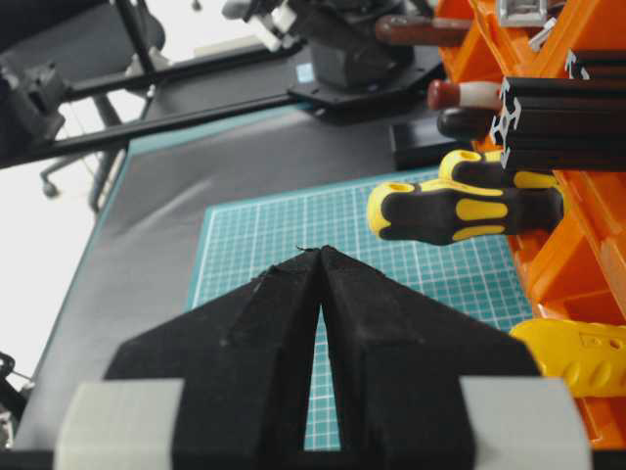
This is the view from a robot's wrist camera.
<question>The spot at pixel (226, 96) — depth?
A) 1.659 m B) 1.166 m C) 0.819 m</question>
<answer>C</answer>
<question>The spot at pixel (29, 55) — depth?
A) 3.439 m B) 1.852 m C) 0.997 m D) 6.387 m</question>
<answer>B</answer>
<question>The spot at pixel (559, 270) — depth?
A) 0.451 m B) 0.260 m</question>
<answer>B</answer>
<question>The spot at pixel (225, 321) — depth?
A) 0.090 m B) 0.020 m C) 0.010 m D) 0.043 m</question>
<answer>A</answer>
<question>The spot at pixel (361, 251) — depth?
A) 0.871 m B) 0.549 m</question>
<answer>B</answer>
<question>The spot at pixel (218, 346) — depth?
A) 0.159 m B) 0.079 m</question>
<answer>B</answer>
